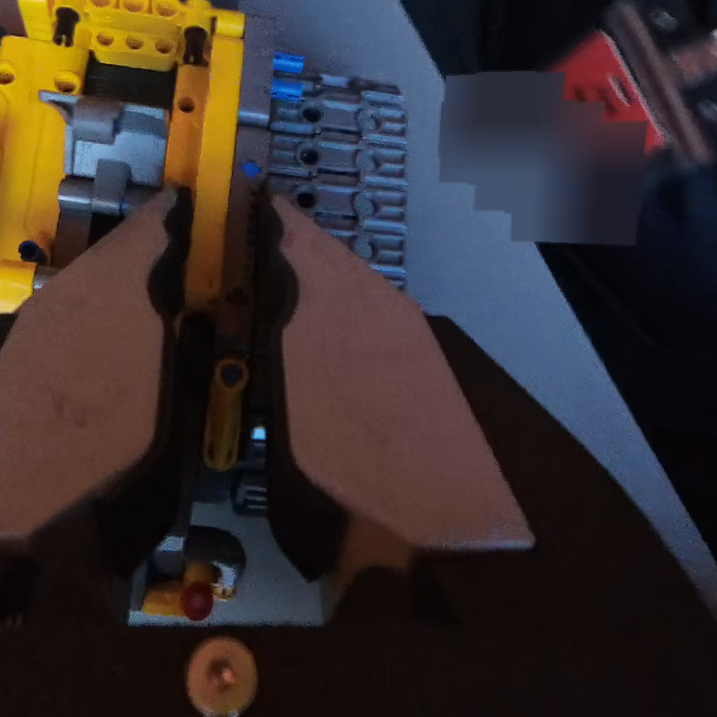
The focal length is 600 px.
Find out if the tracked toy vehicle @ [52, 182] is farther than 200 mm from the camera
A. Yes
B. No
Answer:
B. No
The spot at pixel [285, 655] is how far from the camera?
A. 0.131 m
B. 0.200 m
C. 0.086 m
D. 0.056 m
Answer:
D. 0.056 m
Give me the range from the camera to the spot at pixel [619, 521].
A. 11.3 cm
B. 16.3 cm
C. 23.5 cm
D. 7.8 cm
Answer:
D. 7.8 cm
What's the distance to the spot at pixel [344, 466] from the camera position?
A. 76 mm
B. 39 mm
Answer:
A. 76 mm
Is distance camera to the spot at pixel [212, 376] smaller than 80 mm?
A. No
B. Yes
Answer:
A. No
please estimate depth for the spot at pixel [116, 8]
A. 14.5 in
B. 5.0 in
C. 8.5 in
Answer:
B. 5.0 in
